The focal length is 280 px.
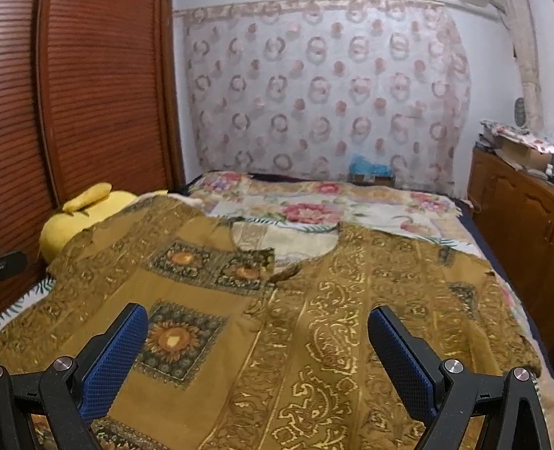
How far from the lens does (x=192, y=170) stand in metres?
2.397

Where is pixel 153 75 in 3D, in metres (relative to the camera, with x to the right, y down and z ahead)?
(-0.596, -0.746, 1.130)

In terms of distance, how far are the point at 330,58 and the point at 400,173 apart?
3.348 feet

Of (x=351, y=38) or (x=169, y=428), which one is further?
(x=351, y=38)

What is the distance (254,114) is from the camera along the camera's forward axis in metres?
2.080

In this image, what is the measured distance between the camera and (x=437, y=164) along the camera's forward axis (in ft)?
6.101

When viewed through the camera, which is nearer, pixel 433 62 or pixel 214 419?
pixel 214 419

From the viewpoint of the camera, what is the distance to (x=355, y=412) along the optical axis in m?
0.171

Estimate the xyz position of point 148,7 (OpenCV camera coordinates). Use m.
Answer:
(-0.605, -1.084, 0.939)

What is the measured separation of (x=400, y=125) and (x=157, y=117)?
5.471ft

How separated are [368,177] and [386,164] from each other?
0.910 feet

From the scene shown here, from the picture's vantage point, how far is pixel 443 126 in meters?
1.732

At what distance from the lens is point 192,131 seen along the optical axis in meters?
2.243

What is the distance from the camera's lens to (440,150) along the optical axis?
5.948 ft

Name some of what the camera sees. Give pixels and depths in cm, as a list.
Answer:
- mustard-gold patterned shirt (288,334): 25.8 cm
- floral bedspread (310,204): 129.8 cm

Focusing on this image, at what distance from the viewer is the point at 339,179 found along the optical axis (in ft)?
7.054

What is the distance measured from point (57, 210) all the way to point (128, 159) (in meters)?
0.450

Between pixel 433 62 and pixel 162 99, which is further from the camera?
pixel 433 62
